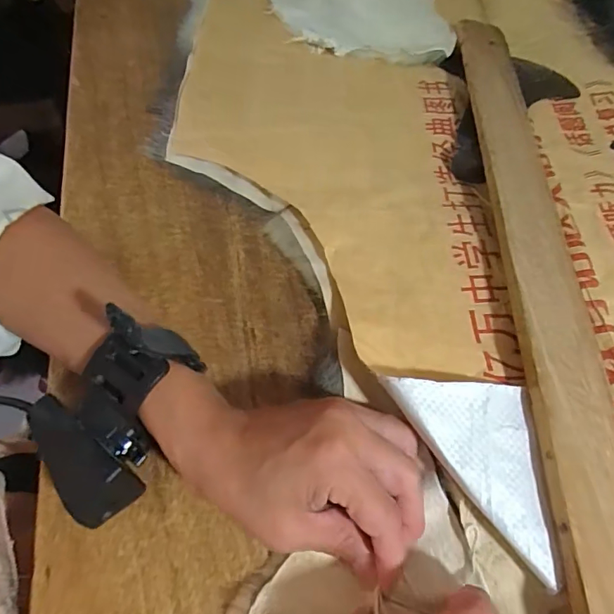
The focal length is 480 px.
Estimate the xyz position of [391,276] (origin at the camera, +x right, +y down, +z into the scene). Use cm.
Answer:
(5.7, -2.2, 31.4)

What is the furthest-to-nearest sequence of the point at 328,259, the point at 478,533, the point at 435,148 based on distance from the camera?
the point at 435,148
the point at 328,259
the point at 478,533

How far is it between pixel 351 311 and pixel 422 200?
0.374 ft

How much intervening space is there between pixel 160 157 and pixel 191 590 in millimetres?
313

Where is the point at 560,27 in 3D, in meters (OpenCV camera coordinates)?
(0.251, -0.277, 0.431)

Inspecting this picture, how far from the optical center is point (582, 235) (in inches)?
12.36

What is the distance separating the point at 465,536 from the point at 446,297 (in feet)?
0.44

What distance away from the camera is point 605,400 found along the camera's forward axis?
250mm

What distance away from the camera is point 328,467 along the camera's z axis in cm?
21.9

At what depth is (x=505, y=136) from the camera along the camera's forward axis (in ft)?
1.13

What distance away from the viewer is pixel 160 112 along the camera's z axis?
439 mm

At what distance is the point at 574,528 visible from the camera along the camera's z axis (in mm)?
216

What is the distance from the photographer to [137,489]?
0.26 meters

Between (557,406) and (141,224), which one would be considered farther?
(141,224)

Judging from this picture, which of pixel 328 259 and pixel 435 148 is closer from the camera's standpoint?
pixel 328 259

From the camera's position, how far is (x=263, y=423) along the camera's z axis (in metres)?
0.24

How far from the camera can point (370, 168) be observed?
36.5 cm

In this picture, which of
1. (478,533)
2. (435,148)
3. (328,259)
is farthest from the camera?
(435,148)

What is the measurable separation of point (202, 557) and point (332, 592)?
6.8 cm

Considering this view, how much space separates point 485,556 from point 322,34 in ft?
1.42

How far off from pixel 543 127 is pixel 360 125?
15.4 cm

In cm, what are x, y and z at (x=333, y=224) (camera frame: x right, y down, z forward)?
(2.0, -6.1, 34.0)
